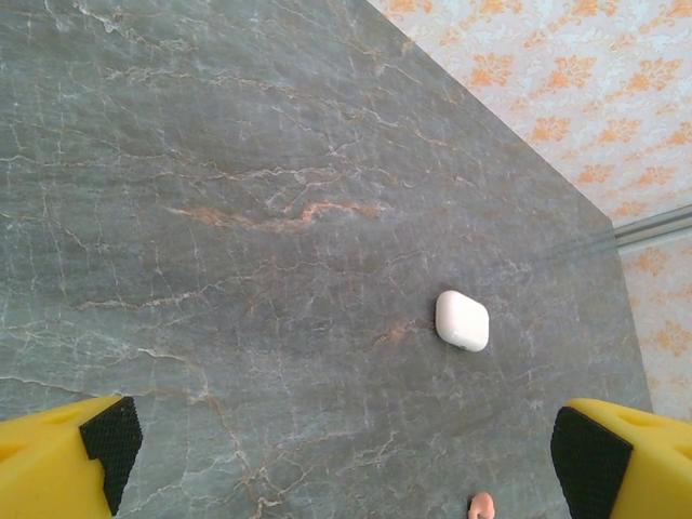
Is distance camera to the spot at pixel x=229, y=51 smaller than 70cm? yep
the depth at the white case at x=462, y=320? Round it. 35cm
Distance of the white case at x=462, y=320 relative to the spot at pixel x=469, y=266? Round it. 9cm
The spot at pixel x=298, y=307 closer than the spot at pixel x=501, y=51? yep
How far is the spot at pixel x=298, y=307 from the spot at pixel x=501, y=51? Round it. 40cm
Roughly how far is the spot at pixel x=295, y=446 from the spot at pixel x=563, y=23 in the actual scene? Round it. 49cm
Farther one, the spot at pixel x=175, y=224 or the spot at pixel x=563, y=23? the spot at pixel x=563, y=23
